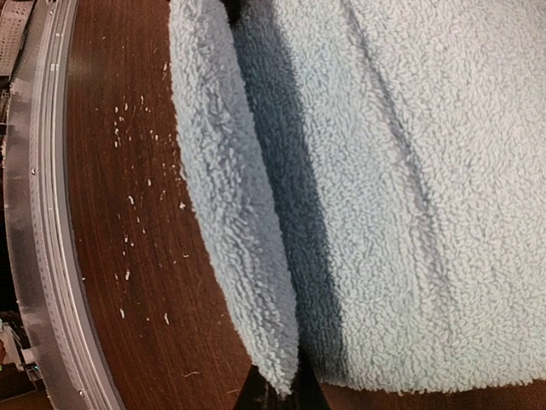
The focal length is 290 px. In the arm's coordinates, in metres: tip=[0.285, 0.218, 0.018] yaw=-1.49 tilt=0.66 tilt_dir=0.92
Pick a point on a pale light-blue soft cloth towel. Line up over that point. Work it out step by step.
Pale light-blue soft cloth towel: pixel (363, 137)
Spot straight below the gripper: (281, 358)
Offset right in the picture ≈ 0.030 m
Offset up in the picture ≈ 0.071 m
Picture right, in the arm's axes = (cos(yaw), sin(yaw)) = (cos(-1.49), sin(-1.49)) = (0.081, -0.997)
Picture up, in the arm's axes = (-sin(yaw), cos(yaw)) = (0.997, 0.081)
Move = offset right × picture right + offset up × picture up = 0.030 × (0.081, -0.997) + 0.071 × (0.997, 0.081) = (0.073, -0.024) m
Goal = tip + move = (0.285, 0.218) + (0.073, -0.024) = (0.358, 0.194) m
Length of the move = √(0.073² + (-0.024)²) = 0.077 m
Lined up before moving (within 0.02 m)? 0.077 ≥ 0.02, so no
